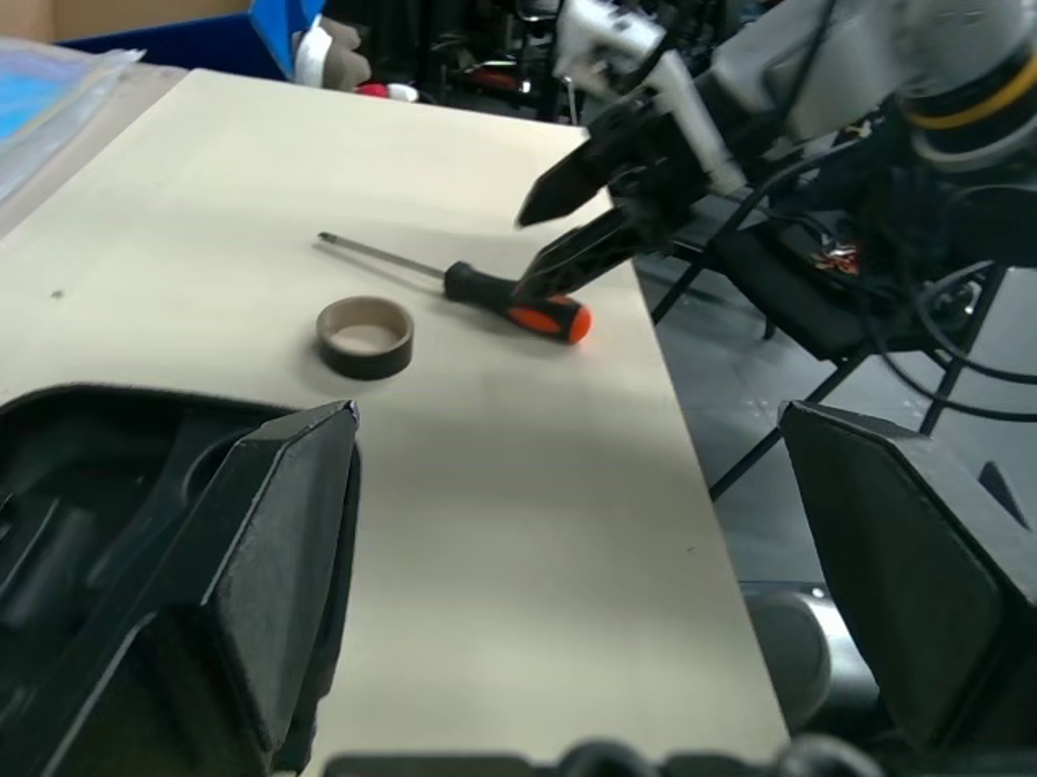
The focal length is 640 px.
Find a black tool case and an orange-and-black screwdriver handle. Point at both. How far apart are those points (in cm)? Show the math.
Black tool case: at (214, 679), depth: about 6.1 cm
Orange-and-black screwdriver handle: at (559, 319), depth: about 36.6 cm
Difference in the image plane: about 8.8 cm
Depth difference = 36.6 - 6.1 = 30.5 cm
Total distance = sqrt(difference in the image plane^2 + depth difference^2) = sqrt(8.8^2 + 30.5^2) = 31.7 cm
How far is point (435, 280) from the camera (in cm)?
40.0
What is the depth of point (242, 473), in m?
0.07
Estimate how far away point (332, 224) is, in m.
0.43
